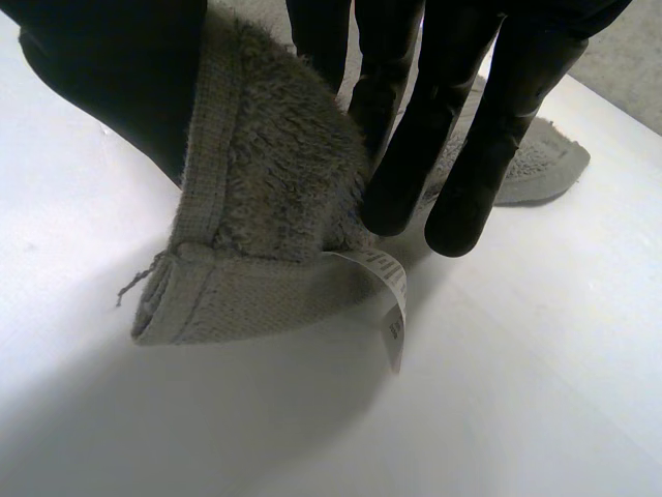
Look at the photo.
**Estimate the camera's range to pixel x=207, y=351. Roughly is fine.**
12 centimeters.

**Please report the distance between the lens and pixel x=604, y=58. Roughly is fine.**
55 centimeters.

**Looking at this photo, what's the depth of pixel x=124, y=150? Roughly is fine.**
16 centimeters.

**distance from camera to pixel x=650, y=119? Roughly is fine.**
54 centimeters.

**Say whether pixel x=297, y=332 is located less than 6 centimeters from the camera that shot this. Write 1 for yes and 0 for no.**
0

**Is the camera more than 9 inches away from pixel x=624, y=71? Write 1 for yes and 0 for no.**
1

